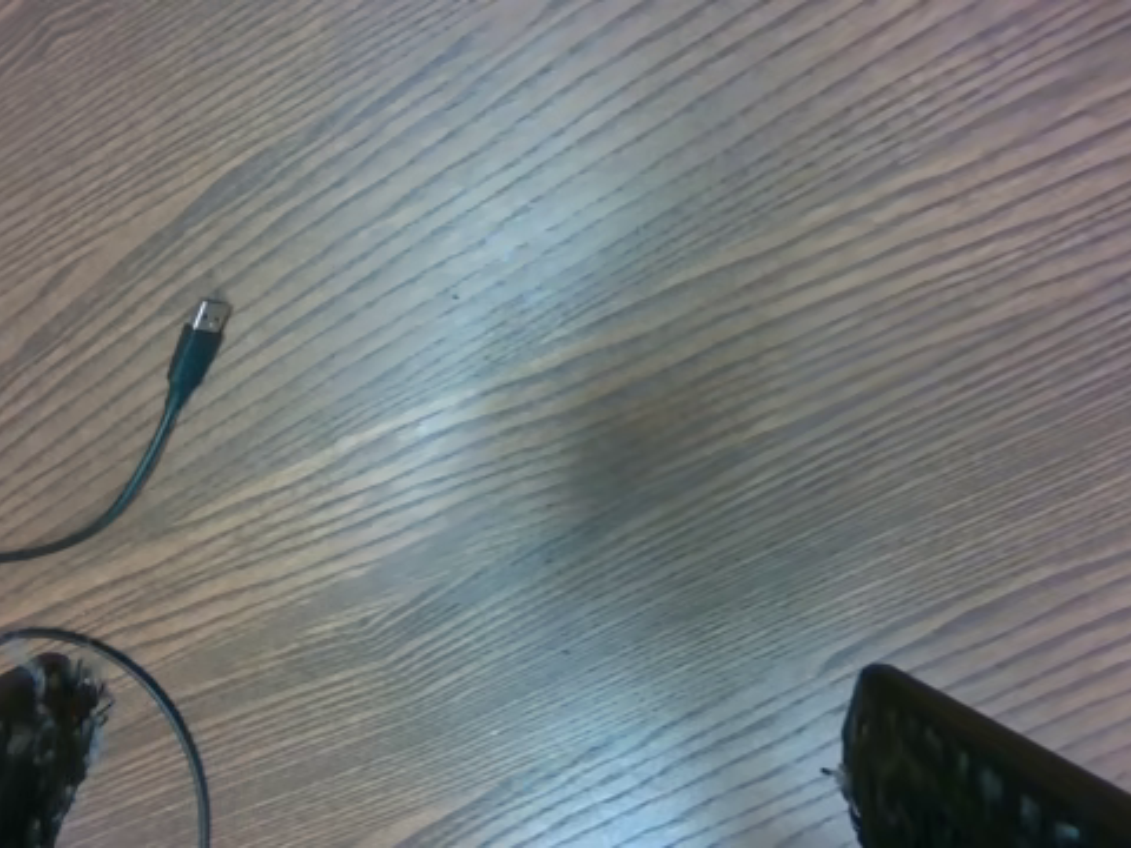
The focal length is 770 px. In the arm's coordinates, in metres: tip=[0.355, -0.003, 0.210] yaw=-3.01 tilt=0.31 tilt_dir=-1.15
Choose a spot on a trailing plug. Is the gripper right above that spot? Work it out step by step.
Trailing plug: at (199, 347)
Going straight down, the gripper lands at: (530, 437)
Error right in the picture ≈ -0.140 m
Error up in the picture ≈ 0.035 m
Picture right, in the arm's axes = (cos(yaw), sin(yaw)) = (cos(-3.01), sin(-3.01)) = (-0.991, -0.131)
Picture up, in the arm's axes = (-sin(yaw), cos(yaw)) = (0.131, -0.991)
Move = error right × picture right + error up × picture up = -0.140 × (-0.991, -0.131) + 0.035 × (0.131, -0.991) = (0.143, -0.016) m
Target = tip + move = (0.355, -0.003) + (0.143, -0.016) = (0.498, -0.019) m
Length of the move = √(0.143² + (-0.016)²) = 0.144 m
Lined up (within 0.02 m)? 0.144 ≥ 0.02, so no
